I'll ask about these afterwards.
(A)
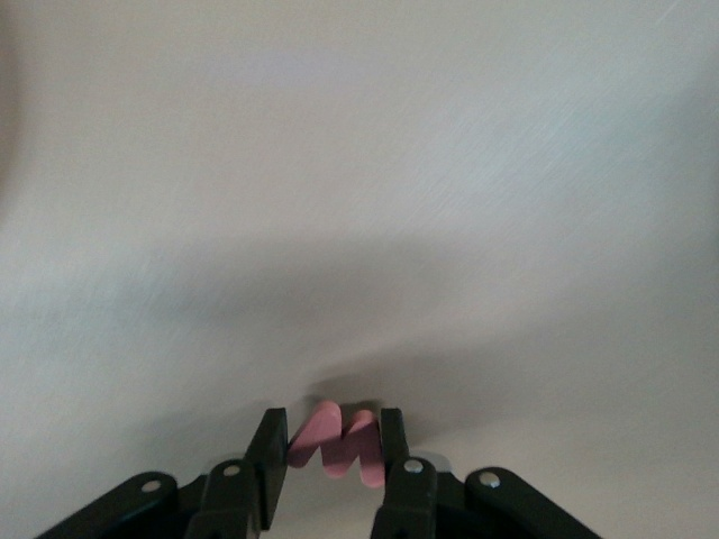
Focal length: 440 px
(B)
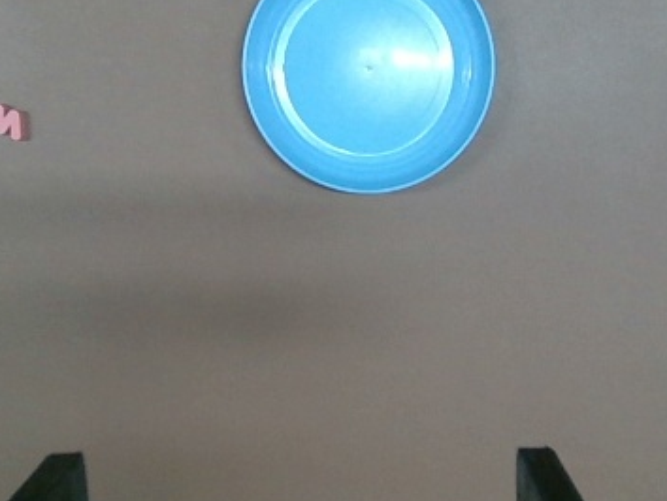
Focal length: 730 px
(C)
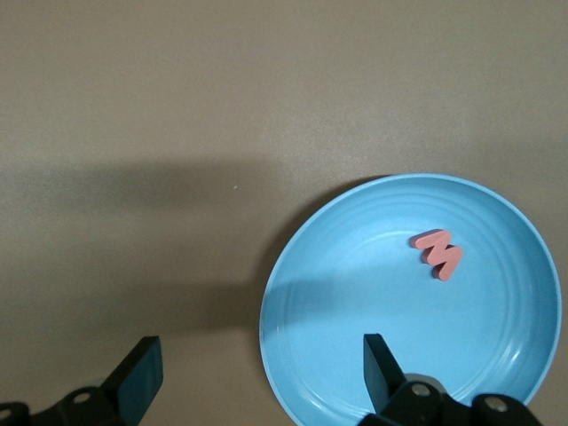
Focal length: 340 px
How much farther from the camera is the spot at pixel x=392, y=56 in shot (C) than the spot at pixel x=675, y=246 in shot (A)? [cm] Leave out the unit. 6.2
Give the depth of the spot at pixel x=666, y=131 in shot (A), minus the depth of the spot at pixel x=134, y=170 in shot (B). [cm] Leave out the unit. -45.3
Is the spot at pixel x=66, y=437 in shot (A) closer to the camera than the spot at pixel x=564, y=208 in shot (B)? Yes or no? Yes
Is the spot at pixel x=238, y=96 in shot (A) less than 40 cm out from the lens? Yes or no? Yes
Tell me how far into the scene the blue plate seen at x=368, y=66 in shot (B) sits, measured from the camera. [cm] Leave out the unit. 57.6
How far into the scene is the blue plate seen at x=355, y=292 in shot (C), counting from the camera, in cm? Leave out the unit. 23.3
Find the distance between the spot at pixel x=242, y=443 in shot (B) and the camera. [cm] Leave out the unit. 64.7
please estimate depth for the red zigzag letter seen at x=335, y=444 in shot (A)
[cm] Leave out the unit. 14.7
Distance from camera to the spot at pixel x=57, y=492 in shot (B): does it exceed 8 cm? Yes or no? Yes
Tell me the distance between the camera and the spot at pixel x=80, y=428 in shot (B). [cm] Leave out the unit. 65.5
